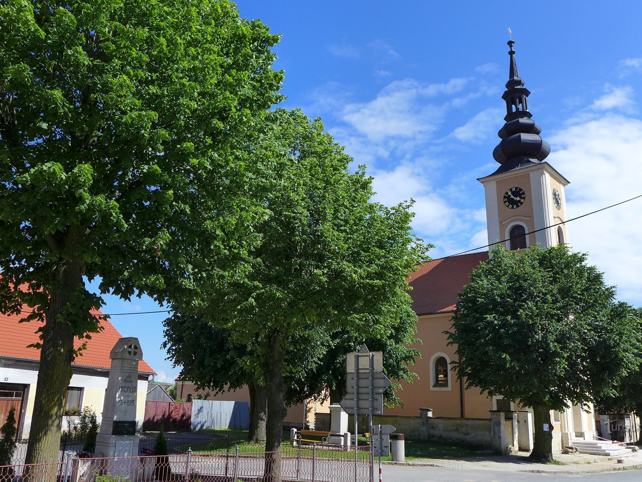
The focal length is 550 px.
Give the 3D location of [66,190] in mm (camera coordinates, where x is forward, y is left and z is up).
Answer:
(8593, 3990, 785)

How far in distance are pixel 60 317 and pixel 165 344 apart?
19718mm

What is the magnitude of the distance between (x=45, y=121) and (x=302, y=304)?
6546 mm

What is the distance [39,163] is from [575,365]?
73.2ft

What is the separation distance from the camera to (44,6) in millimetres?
9112

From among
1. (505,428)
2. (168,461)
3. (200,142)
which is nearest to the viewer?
(200,142)

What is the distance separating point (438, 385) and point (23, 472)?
93.7 feet

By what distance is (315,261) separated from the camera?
13226 mm

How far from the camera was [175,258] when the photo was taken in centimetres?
974

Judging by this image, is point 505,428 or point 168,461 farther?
point 505,428

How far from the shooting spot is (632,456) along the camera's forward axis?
88.0 feet

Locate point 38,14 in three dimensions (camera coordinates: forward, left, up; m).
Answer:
(9.29, 4.78, 3.83)

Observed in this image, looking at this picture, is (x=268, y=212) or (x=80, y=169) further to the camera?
(x=268, y=212)

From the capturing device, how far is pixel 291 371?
15.6 metres

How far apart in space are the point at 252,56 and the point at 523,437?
22.5 m

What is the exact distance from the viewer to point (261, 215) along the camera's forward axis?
35.8 ft

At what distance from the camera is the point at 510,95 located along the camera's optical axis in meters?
38.5

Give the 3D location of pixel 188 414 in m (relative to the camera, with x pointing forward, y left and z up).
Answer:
(37.80, 9.09, -11.94)

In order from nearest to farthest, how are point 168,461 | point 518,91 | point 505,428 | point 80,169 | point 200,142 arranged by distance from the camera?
1. point 80,169
2. point 200,142
3. point 168,461
4. point 505,428
5. point 518,91

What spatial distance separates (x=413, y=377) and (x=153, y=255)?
24.7m

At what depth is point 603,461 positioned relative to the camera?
24477mm

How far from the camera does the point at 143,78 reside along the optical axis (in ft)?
30.6

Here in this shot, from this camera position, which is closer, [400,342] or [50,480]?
[50,480]
